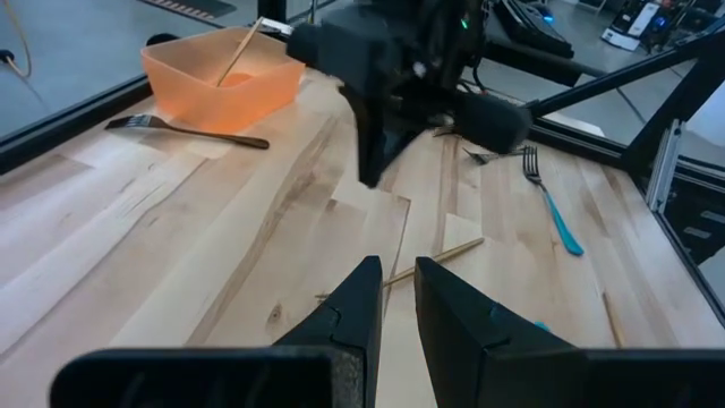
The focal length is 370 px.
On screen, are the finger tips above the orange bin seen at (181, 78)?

no

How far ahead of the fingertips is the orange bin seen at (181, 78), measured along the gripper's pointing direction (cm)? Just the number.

33.2

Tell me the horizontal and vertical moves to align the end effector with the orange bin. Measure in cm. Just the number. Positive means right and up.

[-21.6, 5.2]

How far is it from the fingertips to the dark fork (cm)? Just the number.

40.9

